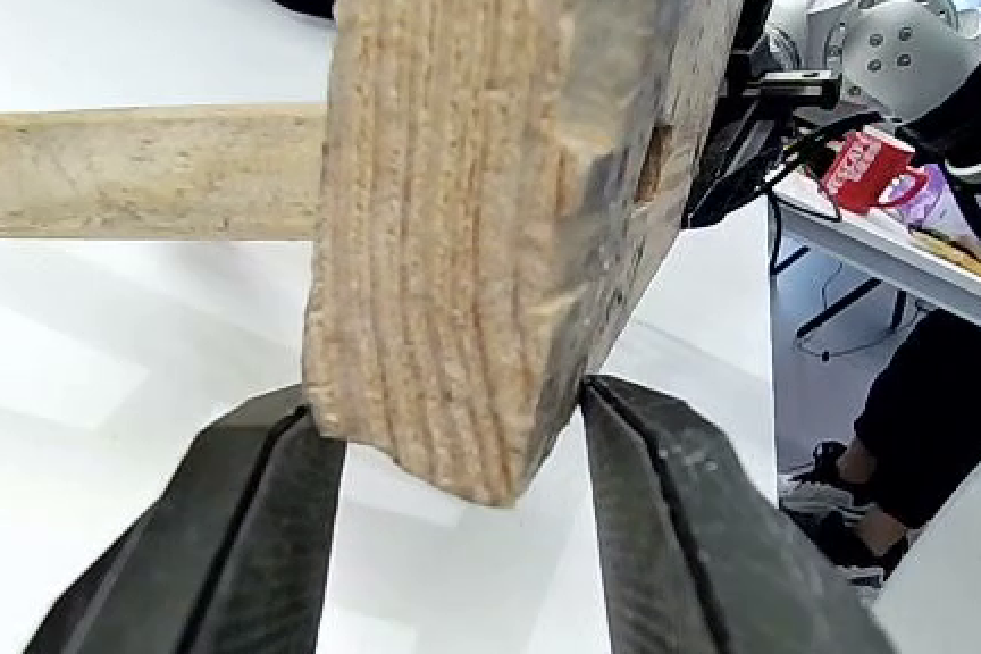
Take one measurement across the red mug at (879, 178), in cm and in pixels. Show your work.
Actual span ≈ 11.9 cm
Endpoints: (837, 157), (914, 196)
Span in pixels = √((914 − 837)² + (196 − 157)²) = 86 px
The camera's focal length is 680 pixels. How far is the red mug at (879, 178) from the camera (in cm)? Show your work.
Depth = focal length × actual span ÷ span in pixels = 680 × 11.9 ÷ 86 = 94.1 cm
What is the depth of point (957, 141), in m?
0.339
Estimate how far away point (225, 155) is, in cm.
14.5
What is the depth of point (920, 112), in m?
0.332
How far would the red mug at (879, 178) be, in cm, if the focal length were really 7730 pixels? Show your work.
Depth = focal length × actual span ÷ span in pixels = 7730 × 11.9 ÷ 86 = 1069.6 cm
